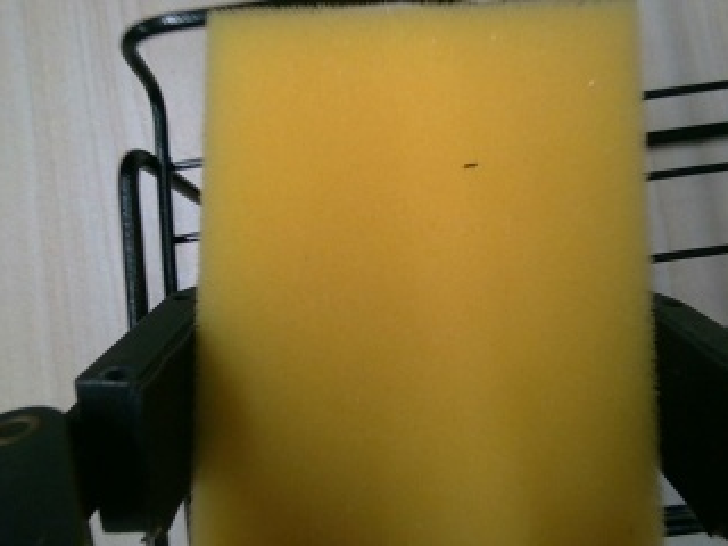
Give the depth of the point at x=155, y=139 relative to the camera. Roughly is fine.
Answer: 114mm.
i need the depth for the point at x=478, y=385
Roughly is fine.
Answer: 66mm.
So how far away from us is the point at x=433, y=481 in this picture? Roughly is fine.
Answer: 66mm.
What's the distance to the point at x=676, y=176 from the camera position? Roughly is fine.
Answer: 140mm.
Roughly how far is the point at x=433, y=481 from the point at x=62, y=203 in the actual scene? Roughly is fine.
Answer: 141mm.
